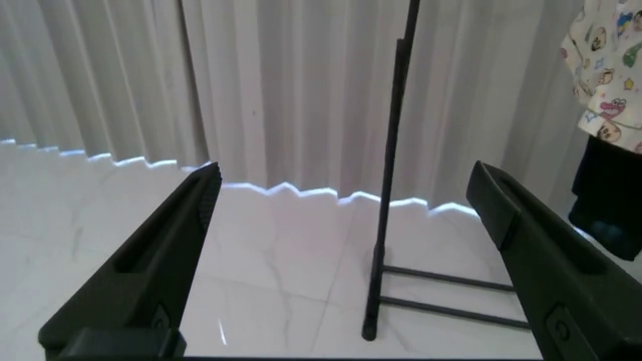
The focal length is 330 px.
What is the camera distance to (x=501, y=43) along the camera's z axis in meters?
1.21

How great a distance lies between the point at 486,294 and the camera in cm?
103.1

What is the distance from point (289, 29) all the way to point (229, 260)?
3.180 ft

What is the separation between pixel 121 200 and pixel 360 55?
4.010ft

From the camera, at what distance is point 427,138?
1451 millimetres

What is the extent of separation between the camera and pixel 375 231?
1.32m

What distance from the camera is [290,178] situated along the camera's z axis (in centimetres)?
167.7

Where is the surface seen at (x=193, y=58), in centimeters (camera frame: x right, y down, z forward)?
(-59.8, -56.7, 153.0)

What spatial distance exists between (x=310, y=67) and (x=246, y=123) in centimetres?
42.3

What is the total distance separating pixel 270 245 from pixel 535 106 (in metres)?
1.17

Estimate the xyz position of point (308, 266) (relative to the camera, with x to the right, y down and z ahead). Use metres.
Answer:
(-0.041, 0.302, 1.133)

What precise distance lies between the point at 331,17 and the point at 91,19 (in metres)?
1.19

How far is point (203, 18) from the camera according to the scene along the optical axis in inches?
55.84

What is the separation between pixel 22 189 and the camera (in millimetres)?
1508

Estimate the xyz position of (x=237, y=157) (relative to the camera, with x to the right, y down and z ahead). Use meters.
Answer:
(-0.434, -0.112, 1.712)

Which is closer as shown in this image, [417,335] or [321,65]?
[417,335]

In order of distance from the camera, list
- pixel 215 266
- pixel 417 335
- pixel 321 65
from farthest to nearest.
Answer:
pixel 321 65 > pixel 215 266 > pixel 417 335

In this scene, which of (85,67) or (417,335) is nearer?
(417,335)

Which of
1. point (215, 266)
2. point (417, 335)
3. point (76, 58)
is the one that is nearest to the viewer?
point (417, 335)

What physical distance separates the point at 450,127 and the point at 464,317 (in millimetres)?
777

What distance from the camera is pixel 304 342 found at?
87.2 centimetres

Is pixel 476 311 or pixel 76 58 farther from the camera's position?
pixel 76 58

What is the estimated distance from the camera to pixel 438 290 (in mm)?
1045
